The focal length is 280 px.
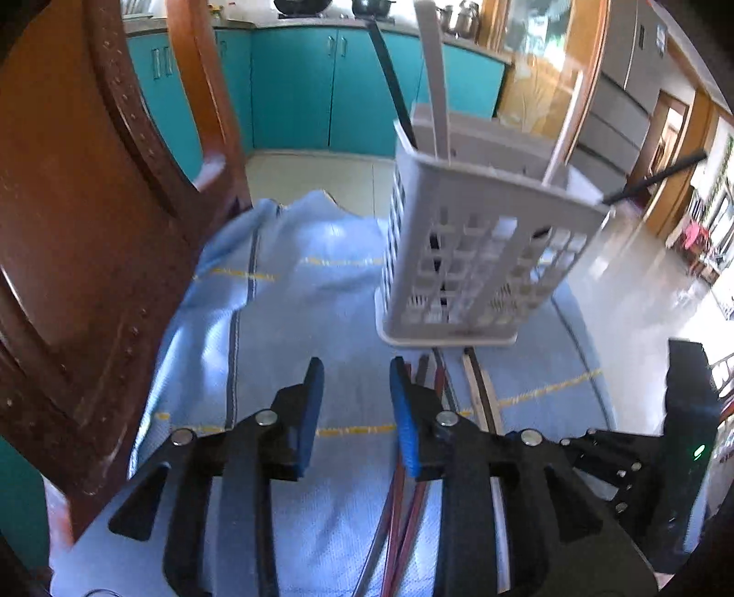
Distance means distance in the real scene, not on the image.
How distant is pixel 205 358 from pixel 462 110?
152.3cm

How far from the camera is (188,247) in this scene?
0.169 meters

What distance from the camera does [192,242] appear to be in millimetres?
174

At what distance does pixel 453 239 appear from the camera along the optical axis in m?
0.143

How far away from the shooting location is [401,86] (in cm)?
107.6

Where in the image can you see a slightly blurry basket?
(477, 257)

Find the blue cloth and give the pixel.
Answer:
[294,294]

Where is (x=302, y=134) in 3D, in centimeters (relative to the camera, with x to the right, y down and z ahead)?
(-27.8, -84.7, 129.2)

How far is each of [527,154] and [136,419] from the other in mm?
298

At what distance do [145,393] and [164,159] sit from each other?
14.0cm

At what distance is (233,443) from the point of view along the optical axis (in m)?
0.067

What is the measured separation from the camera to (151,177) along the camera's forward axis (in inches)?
4.96

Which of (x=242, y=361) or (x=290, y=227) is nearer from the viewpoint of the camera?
(x=242, y=361)

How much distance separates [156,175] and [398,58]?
1368 millimetres

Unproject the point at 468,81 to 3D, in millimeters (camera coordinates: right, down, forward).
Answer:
(559, -1057, 1007)

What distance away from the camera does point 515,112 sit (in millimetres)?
952

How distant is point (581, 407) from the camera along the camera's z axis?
0.601 feet

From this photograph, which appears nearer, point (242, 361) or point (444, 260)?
point (444, 260)

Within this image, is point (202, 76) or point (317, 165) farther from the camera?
point (317, 165)
